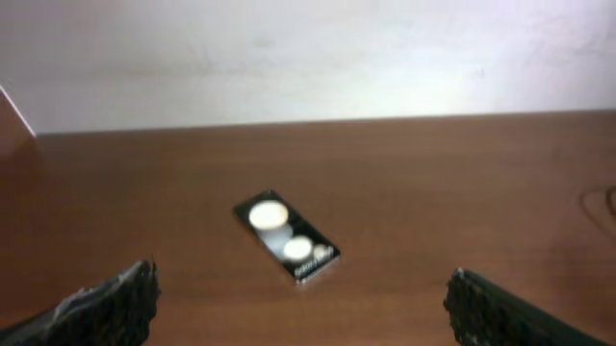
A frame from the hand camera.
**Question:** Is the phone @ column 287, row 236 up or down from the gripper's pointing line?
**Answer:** down

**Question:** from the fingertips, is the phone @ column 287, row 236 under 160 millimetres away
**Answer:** no

